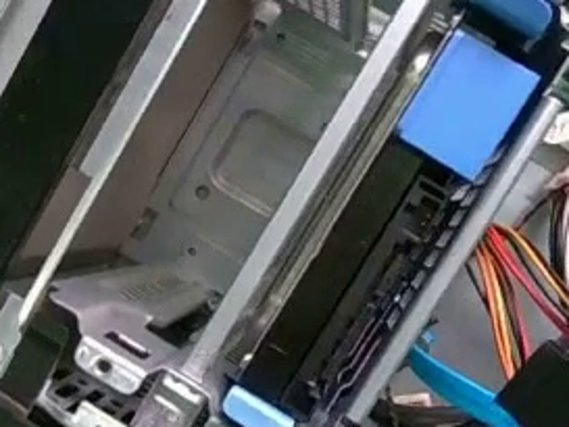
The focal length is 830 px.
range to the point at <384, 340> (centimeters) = 20
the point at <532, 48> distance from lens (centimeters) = 19
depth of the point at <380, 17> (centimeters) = 27
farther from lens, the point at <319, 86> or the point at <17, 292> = point at <319, 86>
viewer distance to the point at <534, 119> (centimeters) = 19
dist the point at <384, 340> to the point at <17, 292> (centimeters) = 9
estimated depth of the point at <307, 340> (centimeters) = 19
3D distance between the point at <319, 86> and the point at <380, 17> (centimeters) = 7
